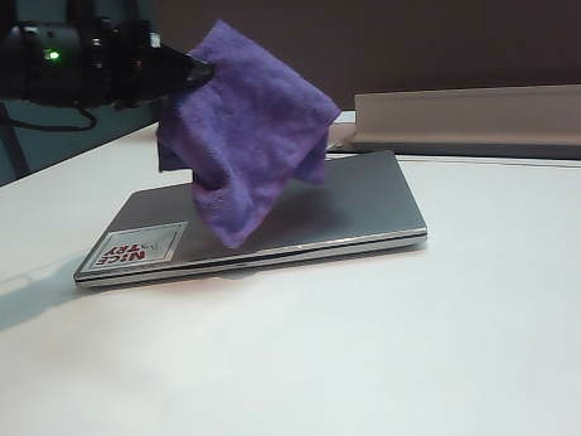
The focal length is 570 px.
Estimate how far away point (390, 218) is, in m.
0.510
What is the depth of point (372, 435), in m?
0.314
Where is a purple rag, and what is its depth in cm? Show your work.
Position in the image: (250, 131)
Opposite edges: (194, 198), (293, 69)
Apparent span = sqrt((293 - 194)^2 + (198 - 69)^2) = 163 px
Real span ≈ 14.4 cm
Depth = focal length * real span / apparent span = 570 * 14.4 / 163 = 50.4 cm
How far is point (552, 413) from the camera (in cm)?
30.2
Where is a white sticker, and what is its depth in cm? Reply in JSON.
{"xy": [145, 245], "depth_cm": 57.1}
